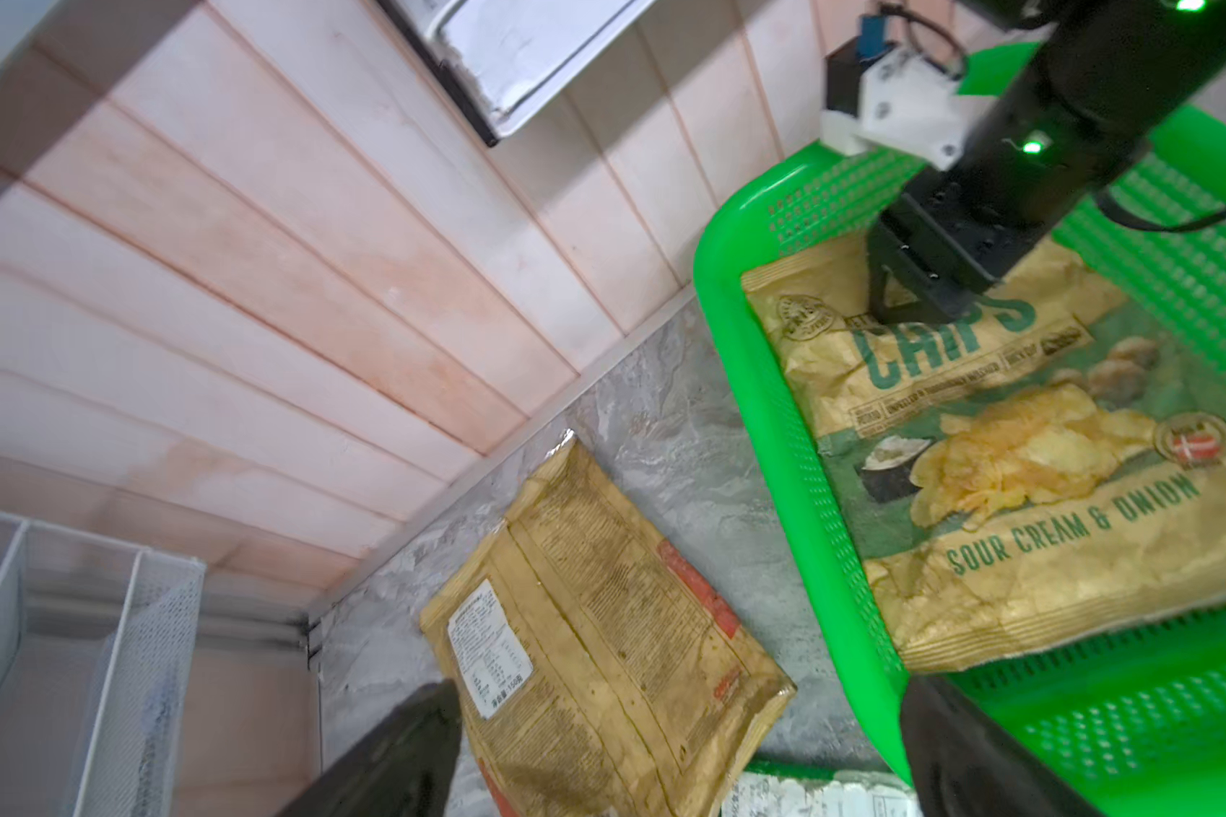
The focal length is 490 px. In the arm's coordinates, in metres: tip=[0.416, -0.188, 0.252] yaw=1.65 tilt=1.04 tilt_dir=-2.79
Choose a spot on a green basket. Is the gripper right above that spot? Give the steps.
Green basket: at (1210, 719)
Where the gripper would land: (837, 703)
Gap right in the picture ≈ 0.133 m
Gap up in the picture ≈ -0.007 m
Picture right, in the arm's axes = (cos(yaw), sin(yaw)) = (cos(1.65), sin(1.65)) = (-0.079, 0.997)
Picture up, in the arm's axes = (-sin(yaw), cos(yaw)) = (-0.997, -0.079)
Move = gap right × picture right + gap up × picture up = 0.133 × (-0.079, 0.997) + (-0.007) × (-0.997, -0.079) = (-0.004, 0.133) m
Goal = tip + move = (0.416, -0.188) + (-0.004, 0.133) = (0.412, -0.055) m
Distance to move = √((-0.004)² + 0.133²) = 0.133 m
Lined up (within 0.02 m)? 0.133 ≥ 0.02, so no
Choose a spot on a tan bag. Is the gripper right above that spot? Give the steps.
Tan bag: at (623, 692)
Where the gripper would land: (837, 703)
Gap right in the picture ≈ -0.151 m
Gap up in the picture ≈ 0.009 m
Picture right, in the arm's axes = (cos(yaw), sin(yaw)) = (cos(1.65), sin(1.65)) = (-0.079, 0.997)
Picture up, in the arm's axes = (-sin(yaw), cos(yaw)) = (-0.997, -0.079)
Move = gap right × picture right + gap up × picture up = -0.151 × (-0.079, 0.997) + 0.009 × (-0.997, -0.079) = (0.003, -0.151) m
Goal = tip + move = (0.416, -0.188) + (0.003, -0.151) = (0.419, -0.339) m
Distance to move = √(0.003² + (-0.151)²) = 0.151 m
Lined up (within 0.02 m)? 0.151 ≥ 0.02, so no
